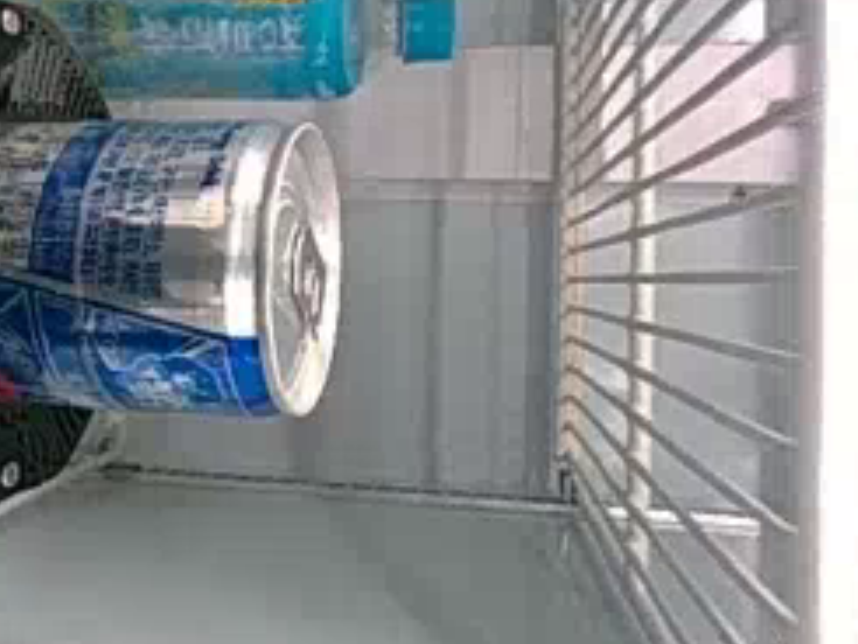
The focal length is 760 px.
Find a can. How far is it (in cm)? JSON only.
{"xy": [92, 264], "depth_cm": 12.2}
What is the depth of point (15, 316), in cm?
12.5
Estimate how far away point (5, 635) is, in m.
0.258
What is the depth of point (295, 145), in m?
0.130
